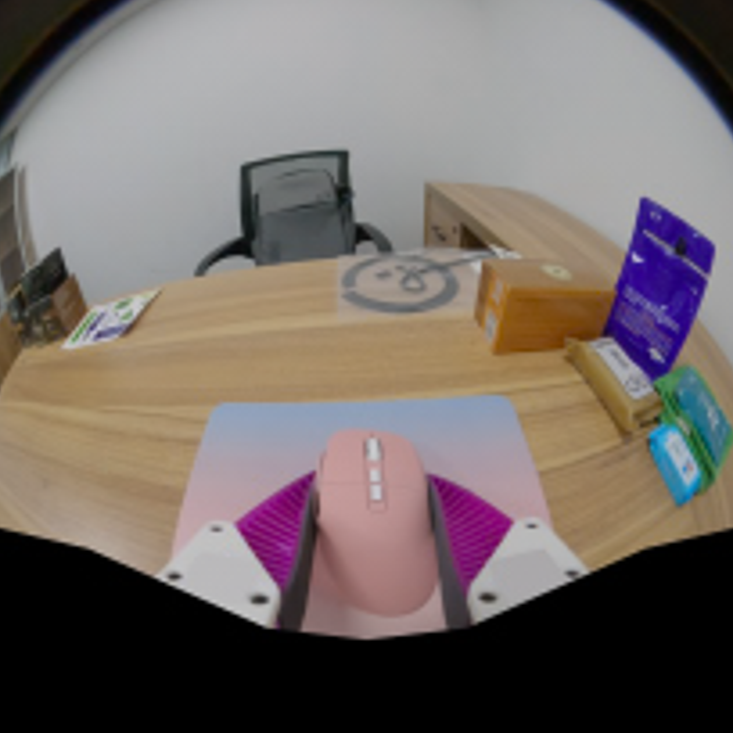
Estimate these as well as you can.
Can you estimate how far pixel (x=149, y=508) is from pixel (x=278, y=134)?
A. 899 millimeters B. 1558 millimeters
B. 1558 millimeters
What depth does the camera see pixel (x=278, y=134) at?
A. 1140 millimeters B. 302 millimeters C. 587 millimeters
A. 1140 millimeters
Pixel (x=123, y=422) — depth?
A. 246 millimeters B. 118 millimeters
A. 246 millimeters
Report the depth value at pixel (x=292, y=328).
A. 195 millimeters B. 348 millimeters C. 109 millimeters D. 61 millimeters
B. 348 millimeters
